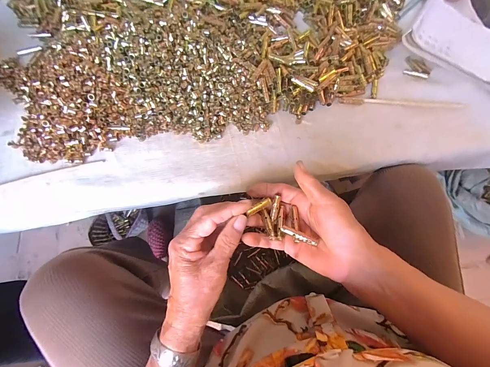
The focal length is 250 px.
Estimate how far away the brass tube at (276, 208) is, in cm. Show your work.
Edge pixels: (278, 195), (272, 222)
True size ~ 3.4 cm
Apparent size = sqrt((278 - 272)**2 + (222 - 195)**2) = 28 px
Depth = focal length * true size / apparent size = 250 * 3.4 / 28 = 30.4 cm
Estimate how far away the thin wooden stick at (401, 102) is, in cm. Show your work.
Edge pixels: (338, 100), (464, 105)
True size ~ 21.0 cm
Apparent size = sqrt((464 - 338)**2 + (105 - 100)**2) = 126 px
Depth = focal length * true size / apparent size = 250 * 21.0 / 126 = 41.7 cm
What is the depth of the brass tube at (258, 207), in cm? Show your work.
Edge pixels: (245, 212), (272, 201)
True size ~ 3.4 cm
Apparent size = sqrt((272 - 245)**2 + (212 - 201)**2) = 29 px
Depth = focal length * true size / apparent size = 250 * 3.4 / 29 = 29.3 cm
